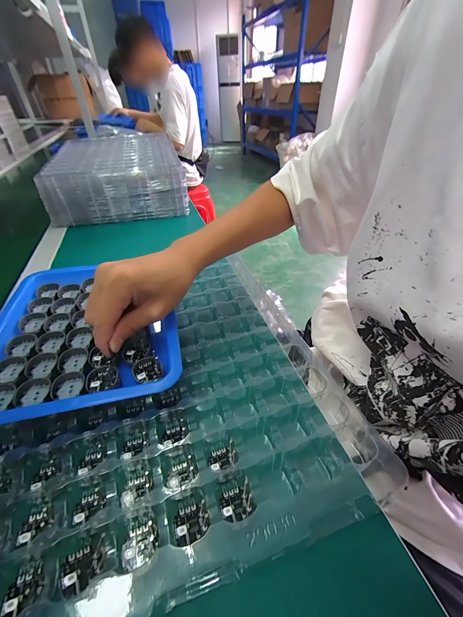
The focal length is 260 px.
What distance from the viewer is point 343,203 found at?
0.28 metres

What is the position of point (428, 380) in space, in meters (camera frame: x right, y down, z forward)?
(0.167, 0.061, 0.217)

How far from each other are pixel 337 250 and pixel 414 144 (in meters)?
0.16

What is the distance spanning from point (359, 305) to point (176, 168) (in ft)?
1.71

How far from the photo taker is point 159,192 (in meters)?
0.59

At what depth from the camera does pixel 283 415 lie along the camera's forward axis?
23.3 cm

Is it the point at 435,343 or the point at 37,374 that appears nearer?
the point at 435,343

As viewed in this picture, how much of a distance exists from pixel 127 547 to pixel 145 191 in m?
0.60

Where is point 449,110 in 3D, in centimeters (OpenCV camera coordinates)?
(13.4, -12.2, 16.0)

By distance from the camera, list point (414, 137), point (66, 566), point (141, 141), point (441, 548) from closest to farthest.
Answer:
point (66, 566), point (414, 137), point (441, 548), point (141, 141)

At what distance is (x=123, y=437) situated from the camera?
21.9 centimetres

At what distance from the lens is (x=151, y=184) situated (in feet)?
1.89

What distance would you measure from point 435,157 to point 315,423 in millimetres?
219

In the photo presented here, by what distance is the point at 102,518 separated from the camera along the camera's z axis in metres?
0.18

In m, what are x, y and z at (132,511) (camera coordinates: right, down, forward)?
(-0.068, 0.141, 0.180)

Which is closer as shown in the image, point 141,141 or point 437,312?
point 437,312

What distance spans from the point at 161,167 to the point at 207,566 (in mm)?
655

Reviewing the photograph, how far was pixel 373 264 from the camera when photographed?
0.23 m

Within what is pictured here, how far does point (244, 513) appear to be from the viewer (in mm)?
177

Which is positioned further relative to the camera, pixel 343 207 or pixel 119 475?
pixel 343 207

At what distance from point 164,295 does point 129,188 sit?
443 mm

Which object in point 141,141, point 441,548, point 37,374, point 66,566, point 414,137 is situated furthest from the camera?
point 141,141

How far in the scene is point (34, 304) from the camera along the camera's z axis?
12.06 inches
